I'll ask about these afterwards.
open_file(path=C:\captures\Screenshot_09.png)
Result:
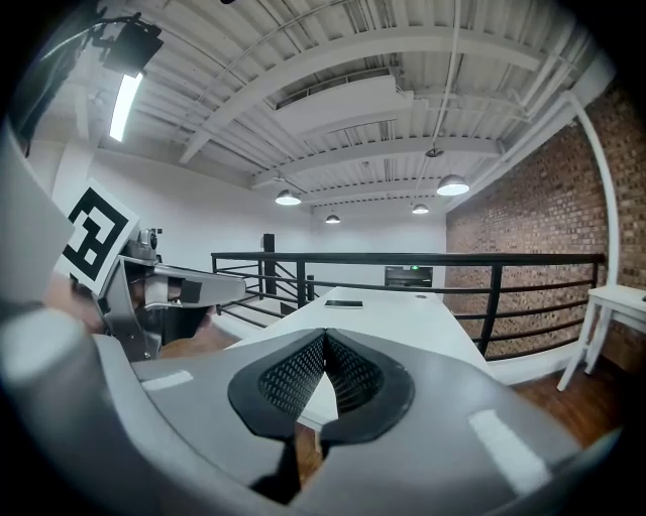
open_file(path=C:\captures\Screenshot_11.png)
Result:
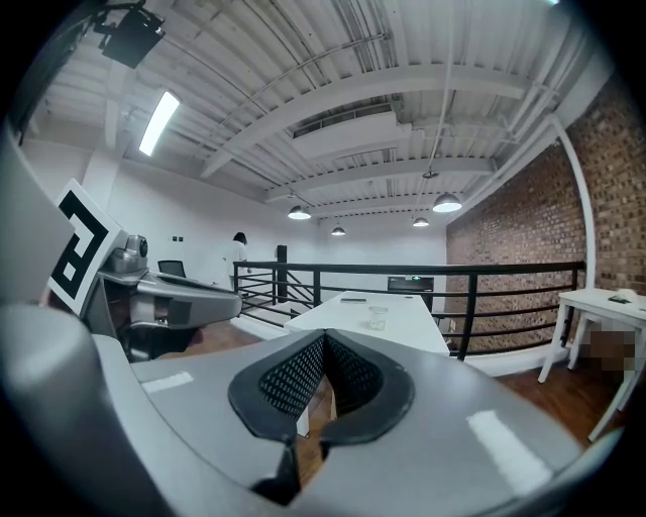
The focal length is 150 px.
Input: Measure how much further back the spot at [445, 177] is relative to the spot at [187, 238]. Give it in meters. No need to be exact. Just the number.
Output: 0.4
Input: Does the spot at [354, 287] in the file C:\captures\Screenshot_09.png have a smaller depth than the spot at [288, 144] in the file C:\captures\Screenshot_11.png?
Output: Yes.
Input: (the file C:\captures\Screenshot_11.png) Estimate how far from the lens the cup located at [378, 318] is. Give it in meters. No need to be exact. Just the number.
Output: 0.5
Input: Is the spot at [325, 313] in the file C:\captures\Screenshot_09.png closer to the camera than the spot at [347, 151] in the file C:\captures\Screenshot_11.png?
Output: Yes.
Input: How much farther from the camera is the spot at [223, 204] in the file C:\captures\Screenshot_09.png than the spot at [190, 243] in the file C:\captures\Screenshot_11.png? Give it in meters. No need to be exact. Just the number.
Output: 0.6
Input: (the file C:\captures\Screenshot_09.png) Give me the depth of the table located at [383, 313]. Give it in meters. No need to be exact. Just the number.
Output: 0.5
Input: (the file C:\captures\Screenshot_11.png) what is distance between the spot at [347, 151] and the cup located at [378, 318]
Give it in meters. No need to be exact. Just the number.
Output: 2.4
